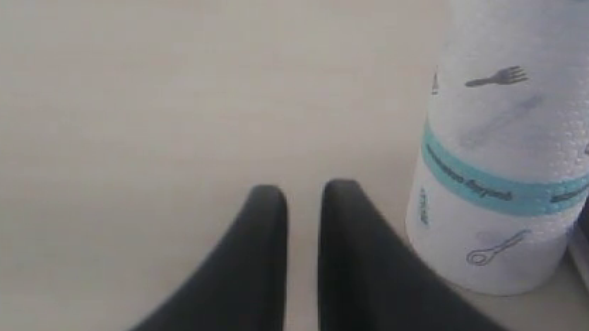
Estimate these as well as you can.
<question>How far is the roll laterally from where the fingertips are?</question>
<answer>Right by 9.3 centimeters</answer>
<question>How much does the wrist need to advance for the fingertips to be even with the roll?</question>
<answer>14.8 centimeters</answer>
